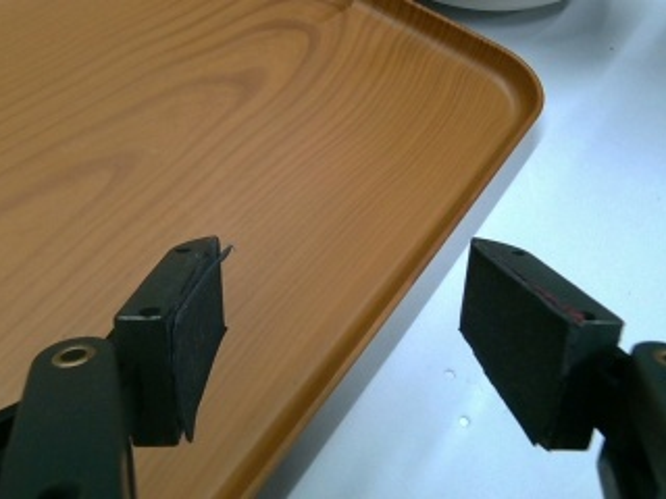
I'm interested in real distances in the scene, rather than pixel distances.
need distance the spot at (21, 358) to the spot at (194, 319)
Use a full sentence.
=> The 3D distance between the spot at (21, 358) and the spot at (194, 319) comes to 0.097 metres.
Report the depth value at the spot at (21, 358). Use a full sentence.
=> The estimated depth of the spot at (21, 358) from the camera is 0.137 metres.
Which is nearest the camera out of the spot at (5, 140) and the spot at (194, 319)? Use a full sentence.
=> From the camera's viewpoint, the closer of the spot at (5, 140) and the spot at (194, 319) is the spot at (194, 319).
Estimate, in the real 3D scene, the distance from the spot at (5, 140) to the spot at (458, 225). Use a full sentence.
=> Measured point to point, the spot at (5, 140) and the spot at (458, 225) are 0.192 metres apart.
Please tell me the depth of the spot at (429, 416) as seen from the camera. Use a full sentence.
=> The spot at (429, 416) has a depth from the camera of 0.151 metres.
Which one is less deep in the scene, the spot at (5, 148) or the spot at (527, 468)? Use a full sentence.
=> Between the spot at (5, 148) and the spot at (527, 468), the lens is nearest to the spot at (527, 468).
